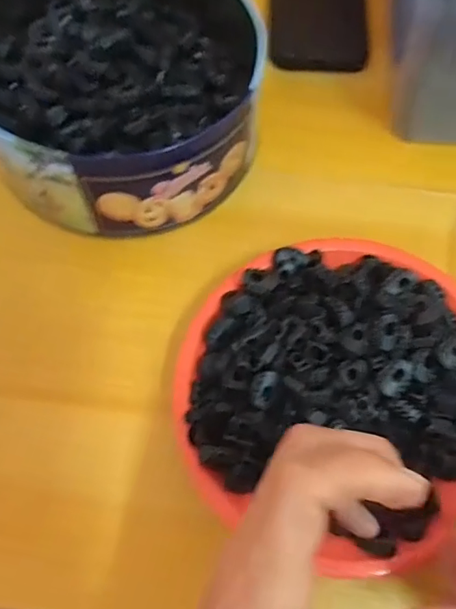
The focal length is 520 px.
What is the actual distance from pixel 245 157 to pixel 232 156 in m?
0.02

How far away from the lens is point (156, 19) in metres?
0.42

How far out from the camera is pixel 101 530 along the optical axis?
0.963 ft

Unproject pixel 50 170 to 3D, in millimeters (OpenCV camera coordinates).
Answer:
(-101, -76, 318)

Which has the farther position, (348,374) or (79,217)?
(79,217)

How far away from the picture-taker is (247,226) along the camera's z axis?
0.53m

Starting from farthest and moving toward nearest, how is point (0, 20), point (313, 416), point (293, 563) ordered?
point (0, 20) > point (313, 416) > point (293, 563)

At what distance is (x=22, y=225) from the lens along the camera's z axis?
1.429ft

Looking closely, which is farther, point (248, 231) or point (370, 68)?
point (248, 231)

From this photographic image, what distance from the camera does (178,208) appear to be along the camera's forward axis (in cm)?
35.2

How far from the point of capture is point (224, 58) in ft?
1.41

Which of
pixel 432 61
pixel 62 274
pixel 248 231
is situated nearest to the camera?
pixel 432 61

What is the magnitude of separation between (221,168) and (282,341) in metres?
0.13

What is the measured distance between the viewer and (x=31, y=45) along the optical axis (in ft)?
1.21

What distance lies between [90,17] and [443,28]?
22.6 centimetres

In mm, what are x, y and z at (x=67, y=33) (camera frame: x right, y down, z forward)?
(-106, -179, 378)

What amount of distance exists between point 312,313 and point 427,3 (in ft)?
0.60

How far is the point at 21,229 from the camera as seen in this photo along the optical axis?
17.11 inches

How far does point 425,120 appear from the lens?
1.269ft

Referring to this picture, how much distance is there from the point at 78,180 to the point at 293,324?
15.1 cm

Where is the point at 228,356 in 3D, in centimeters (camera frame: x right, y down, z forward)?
(0.1, 3.0, 29.5)

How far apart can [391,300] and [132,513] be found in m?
0.19

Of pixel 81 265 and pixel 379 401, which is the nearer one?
pixel 379 401
